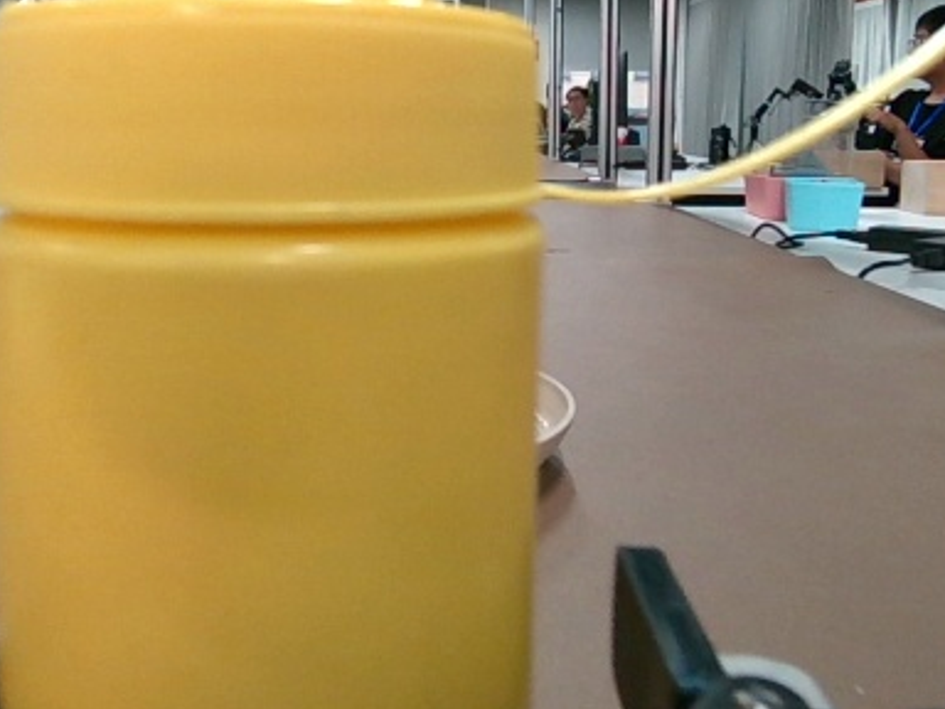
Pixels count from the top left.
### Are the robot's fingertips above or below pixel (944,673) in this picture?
above

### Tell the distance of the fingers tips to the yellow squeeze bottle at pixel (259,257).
100 mm

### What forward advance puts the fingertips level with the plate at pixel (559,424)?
243 mm

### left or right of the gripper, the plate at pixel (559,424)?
right

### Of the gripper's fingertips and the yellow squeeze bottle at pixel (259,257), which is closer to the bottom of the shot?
the gripper's fingertips

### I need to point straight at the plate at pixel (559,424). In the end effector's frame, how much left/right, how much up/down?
71 mm right, 55 mm down

